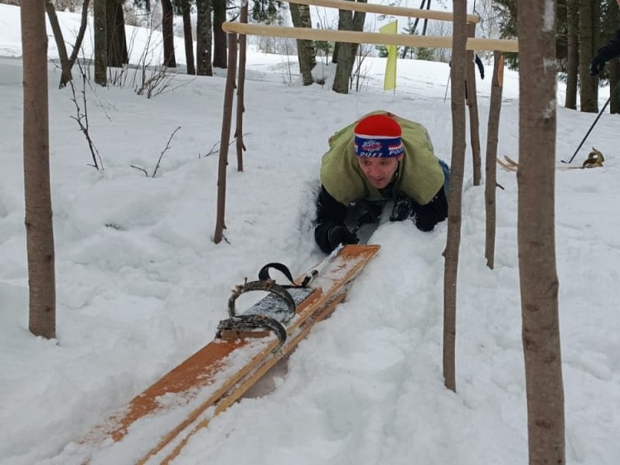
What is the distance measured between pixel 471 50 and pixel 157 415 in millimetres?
1990

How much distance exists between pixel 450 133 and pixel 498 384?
4.36 m

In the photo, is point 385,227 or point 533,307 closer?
point 533,307

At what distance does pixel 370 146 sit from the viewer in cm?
333

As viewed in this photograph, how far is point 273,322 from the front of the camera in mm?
2146

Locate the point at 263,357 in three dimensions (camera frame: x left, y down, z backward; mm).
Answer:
(148, 413, -2041)

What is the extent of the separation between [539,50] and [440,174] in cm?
261

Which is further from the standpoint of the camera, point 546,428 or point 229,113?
point 229,113

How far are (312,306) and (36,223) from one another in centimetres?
102

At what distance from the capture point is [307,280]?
267cm

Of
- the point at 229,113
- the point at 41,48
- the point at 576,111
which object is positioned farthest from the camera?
the point at 576,111

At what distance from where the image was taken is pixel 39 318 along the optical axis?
209cm

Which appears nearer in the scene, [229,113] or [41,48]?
[41,48]

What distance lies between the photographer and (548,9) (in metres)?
0.94

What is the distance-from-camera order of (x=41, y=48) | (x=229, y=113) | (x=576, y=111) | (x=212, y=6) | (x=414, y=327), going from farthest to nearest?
(x=212, y=6) → (x=576, y=111) → (x=229, y=113) → (x=414, y=327) → (x=41, y=48)

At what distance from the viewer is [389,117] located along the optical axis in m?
3.42

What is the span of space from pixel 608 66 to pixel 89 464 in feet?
46.9

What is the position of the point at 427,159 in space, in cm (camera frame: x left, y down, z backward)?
(-70, -43, -358)

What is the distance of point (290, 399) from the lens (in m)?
1.91

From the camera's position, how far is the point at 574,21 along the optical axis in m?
11.9

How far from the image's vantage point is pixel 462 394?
1906 millimetres

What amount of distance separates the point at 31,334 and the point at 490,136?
2039 millimetres

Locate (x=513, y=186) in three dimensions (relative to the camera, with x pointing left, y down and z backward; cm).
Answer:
(-129, -29, -377)
